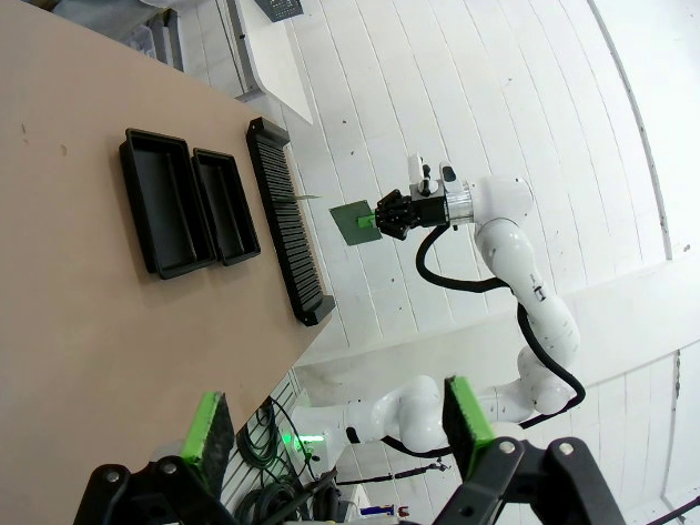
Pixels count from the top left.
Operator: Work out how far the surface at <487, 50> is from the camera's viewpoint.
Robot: 182 cm
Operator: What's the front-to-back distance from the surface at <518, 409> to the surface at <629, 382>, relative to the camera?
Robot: 92 cm
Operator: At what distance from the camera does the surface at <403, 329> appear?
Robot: 207 cm
